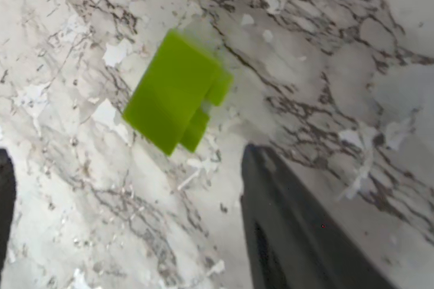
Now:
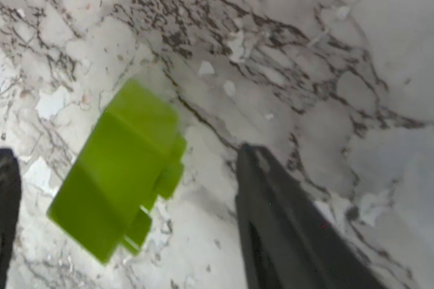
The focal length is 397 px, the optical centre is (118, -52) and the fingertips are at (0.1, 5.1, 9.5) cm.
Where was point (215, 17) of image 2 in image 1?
out of view
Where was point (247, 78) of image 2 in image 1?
[282, 26]
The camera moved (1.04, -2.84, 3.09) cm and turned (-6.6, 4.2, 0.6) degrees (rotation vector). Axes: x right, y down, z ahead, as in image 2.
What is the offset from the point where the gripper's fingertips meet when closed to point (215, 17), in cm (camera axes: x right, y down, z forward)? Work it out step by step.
In image 1: out of view, so can't triangulate
Depth ≈ 12.6 cm
Right of the camera ≈ 3.1 cm
Down from the camera ≈ 2.0 cm
Offset = (right, down, depth) - fingertips = (3.1, 2.0, 12.6) - (0.1, 5.1, 9.5) = (3.0, -3.1, 3.1) cm
Would the fingertips close on that exact spot? no
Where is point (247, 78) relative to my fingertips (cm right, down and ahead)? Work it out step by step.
In image 1: (282, 26)
Lens distortion: small
Corrected for the turn = (282, 26) rotated by (6.6, -4.2, -0.6) degrees = (247, -24)
Shift in y = -24 - 78 = -102 px
Pixels from centre = -24 - (-52) = 28 px
Depth = (focal length * move down - pixels from centre * move ahead) / shift = (397 * (-2.84) - 28 * 3.09) / (-102) = (-1127.48 - 86.52) / (-102) = -1214 / (-102) = 11.9 cm
Right of the camera ≈ 3.9 cm
Down from the camera ≈ 3.7 cm
Offset = (right, down, depth) - fingertips = (3.9, 3.7, 11.9) - (0.1, 5.1, 9.5) = (3.8, -1.4, 2.4) cm
Would the fingertips close on that exact spot? no
